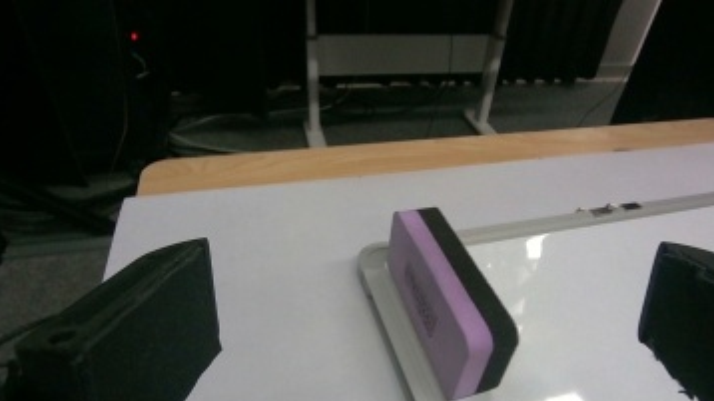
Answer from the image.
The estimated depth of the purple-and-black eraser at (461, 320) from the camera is 204 millimetres.
